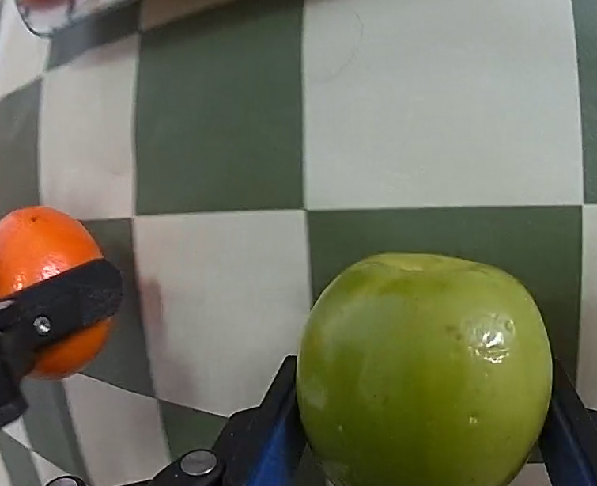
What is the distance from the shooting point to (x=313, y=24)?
0.497 ft

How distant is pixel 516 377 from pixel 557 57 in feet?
0.299

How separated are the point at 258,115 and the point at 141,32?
0.080m

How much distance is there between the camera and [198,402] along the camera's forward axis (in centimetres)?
19.7

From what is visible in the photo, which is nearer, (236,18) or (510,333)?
(510,333)

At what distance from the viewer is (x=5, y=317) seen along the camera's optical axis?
12.0 cm

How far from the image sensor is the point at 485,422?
0.245ft

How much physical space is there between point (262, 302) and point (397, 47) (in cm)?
9.6

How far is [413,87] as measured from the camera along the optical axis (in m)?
0.137

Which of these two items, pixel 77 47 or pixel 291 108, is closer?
pixel 291 108

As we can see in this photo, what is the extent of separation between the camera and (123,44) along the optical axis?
20.0 cm

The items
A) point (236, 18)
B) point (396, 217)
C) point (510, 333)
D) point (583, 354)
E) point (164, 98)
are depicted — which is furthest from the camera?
point (164, 98)

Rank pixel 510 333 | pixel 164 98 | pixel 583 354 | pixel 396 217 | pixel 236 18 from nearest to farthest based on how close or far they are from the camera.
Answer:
pixel 510 333 → pixel 583 354 → pixel 396 217 → pixel 236 18 → pixel 164 98

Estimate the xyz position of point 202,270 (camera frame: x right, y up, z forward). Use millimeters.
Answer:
(-37, -10, 185)

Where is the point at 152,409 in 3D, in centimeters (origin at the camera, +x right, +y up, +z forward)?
(-7.2, -7.6, 21.4)

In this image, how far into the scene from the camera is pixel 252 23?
16.4 centimetres

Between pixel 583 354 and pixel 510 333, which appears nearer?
pixel 510 333

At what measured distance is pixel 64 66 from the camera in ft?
0.745

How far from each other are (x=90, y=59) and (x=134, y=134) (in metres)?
0.056

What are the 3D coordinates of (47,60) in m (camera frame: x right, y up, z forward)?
(-0.149, 0.099, 0.237)

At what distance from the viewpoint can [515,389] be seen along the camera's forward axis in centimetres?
7.6

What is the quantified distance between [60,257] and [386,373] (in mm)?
119

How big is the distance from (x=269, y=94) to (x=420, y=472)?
12.8cm
